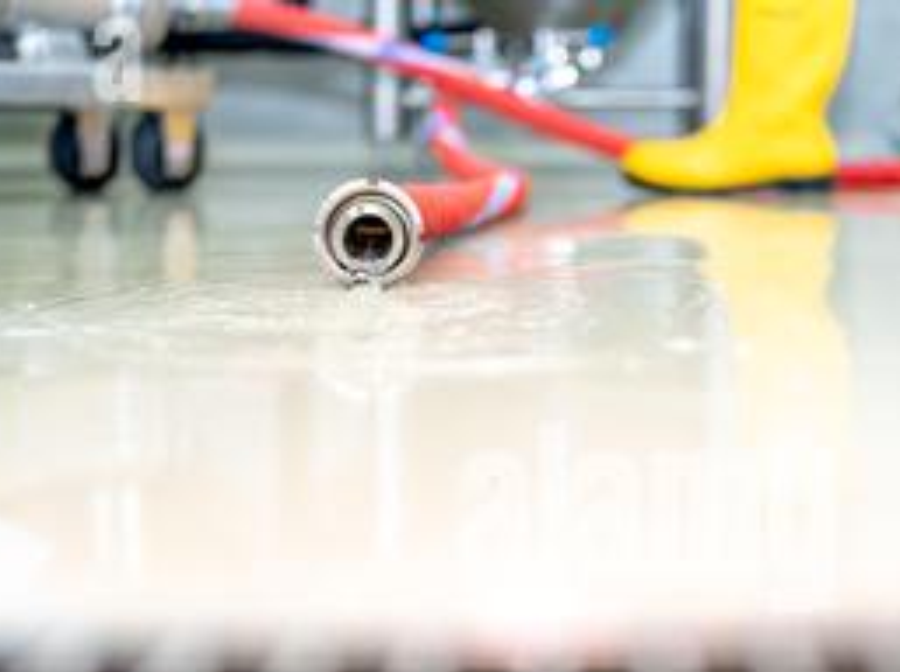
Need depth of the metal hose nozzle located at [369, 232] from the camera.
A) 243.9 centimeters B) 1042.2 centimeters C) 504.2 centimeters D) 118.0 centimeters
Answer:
A) 243.9 centimeters
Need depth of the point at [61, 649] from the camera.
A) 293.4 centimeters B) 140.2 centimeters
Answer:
B) 140.2 centimeters
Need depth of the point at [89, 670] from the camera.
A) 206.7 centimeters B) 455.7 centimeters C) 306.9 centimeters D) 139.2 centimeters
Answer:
D) 139.2 centimeters
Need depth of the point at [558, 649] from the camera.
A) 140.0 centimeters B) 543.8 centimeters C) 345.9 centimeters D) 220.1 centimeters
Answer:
A) 140.0 centimeters
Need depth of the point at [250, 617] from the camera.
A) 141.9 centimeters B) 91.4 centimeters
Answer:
A) 141.9 centimeters
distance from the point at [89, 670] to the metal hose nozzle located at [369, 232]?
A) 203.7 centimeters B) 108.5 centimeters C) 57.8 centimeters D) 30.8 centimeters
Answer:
B) 108.5 centimeters
